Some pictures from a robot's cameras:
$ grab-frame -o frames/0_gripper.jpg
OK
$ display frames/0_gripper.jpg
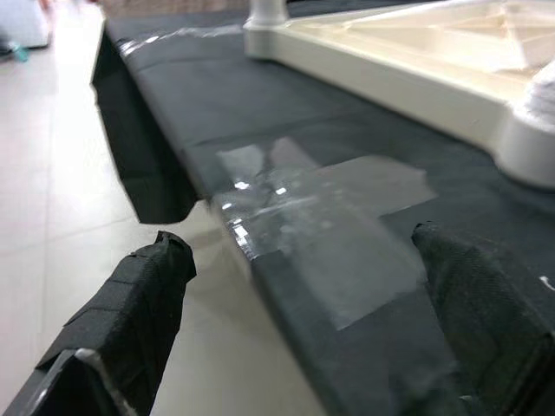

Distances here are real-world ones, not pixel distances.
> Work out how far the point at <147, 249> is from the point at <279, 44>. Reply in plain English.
distance from the point at <147, 249> to the point at <279, 44> is roughly 374 millimeters
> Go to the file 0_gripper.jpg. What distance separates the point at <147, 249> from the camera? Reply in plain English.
The distance from the camera to the point at <147, 249> is 88 millimeters.
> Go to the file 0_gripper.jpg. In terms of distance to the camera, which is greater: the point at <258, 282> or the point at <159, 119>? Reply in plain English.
Of the point at <258, 282> and the point at <159, 119>, the more distant from the viewpoint is the point at <159, 119>.
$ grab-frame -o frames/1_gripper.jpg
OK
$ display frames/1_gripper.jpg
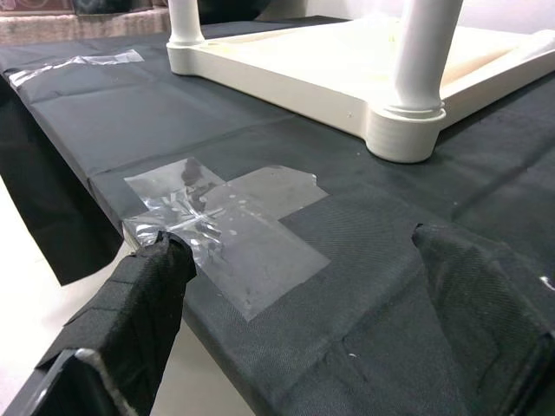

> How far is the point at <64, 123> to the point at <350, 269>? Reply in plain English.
The point at <64, 123> and the point at <350, 269> are 311 millimeters apart.
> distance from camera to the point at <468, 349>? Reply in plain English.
The point at <468, 349> lies at roughly 77 millimeters from the camera.
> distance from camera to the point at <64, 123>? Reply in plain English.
The point at <64, 123> lies at roughly 335 millimeters from the camera.
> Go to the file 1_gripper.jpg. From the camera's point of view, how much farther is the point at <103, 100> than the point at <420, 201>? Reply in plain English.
The depth gap between the point at <420, 201> and the farther point at <103, 100> is 152 millimeters.
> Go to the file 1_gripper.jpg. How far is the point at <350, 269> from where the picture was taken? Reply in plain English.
The point at <350, 269> has a depth from the camera of 181 millimeters.
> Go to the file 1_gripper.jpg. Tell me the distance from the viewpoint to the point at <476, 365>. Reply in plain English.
In camera coordinates, the point at <476, 365> has a depth of 74 millimeters.
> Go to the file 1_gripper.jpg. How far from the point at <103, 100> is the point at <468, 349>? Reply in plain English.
The point at <468, 349> and the point at <103, 100> are 414 millimeters apart.
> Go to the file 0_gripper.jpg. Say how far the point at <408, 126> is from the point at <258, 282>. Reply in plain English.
distance from the point at <408, 126> to the point at <258, 282> is roughly 188 millimeters
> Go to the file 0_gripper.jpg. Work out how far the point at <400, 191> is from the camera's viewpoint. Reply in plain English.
From where the picture was taken, the point at <400, 191> is about 208 millimeters away.
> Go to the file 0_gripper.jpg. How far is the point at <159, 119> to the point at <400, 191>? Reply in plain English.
The segment joining the point at <159, 119> and the point at <400, 191> has a length of 222 millimeters.
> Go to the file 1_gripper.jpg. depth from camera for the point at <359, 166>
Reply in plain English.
The distance between the lens and the point at <359, 166> is 269 millimeters.
